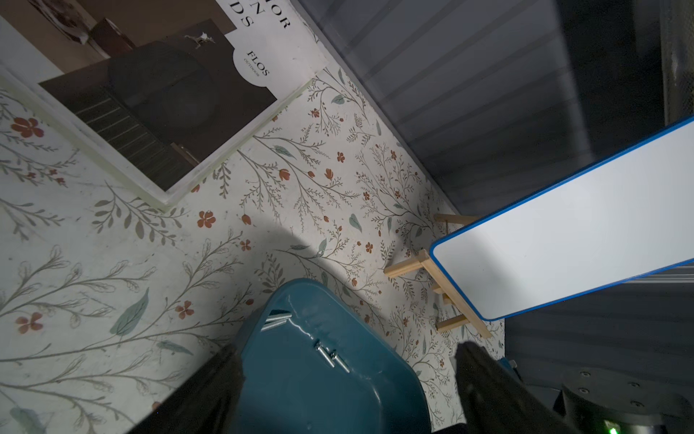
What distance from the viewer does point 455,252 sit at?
0.348m

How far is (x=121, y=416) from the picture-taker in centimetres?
17.9

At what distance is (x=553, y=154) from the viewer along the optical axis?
0.466 meters

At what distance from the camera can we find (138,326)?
19.4cm

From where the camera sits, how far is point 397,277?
0.422m

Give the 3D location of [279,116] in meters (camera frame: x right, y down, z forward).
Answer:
(-0.087, -0.122, 0.316)

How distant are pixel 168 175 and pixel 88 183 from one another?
6.2 centimetres

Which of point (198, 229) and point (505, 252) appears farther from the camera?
point (505, 252)

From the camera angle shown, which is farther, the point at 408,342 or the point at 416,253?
the point at 416,253

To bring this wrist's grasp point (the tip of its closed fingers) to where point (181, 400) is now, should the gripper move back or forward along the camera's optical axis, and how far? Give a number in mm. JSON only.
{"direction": "back", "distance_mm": 29}

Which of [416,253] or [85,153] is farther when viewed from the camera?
[416,253]

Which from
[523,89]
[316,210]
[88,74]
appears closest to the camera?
[88,74]

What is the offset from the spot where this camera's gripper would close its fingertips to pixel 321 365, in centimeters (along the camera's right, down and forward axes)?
(-2.7, 10.2, 17.1)

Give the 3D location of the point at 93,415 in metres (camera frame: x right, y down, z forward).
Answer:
(-0.177, 0.130, 0.170)

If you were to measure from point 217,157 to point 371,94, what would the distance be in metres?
0.370

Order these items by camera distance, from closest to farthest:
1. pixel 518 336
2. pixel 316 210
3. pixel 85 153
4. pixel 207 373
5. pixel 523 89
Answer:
pixel 207 373 < pixel 85 153 < pixel 316 210 < pixel 523 89 < pixel 518 336

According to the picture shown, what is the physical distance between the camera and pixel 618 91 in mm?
360

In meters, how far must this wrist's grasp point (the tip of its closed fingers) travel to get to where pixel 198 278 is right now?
0.190

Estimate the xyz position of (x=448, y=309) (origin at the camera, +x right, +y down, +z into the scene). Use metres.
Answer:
(0.217, 0.184, 0.516)

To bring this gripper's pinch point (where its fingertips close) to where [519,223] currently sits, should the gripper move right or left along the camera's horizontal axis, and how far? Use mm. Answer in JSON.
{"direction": "right", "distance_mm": 221}

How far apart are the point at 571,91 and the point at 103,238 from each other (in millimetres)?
604

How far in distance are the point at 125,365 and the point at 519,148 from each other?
629mm

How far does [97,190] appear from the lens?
7.52 inches

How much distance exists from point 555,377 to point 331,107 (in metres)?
0.814

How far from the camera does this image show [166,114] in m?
0.197

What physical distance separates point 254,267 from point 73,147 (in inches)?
6.57

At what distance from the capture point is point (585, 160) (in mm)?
453
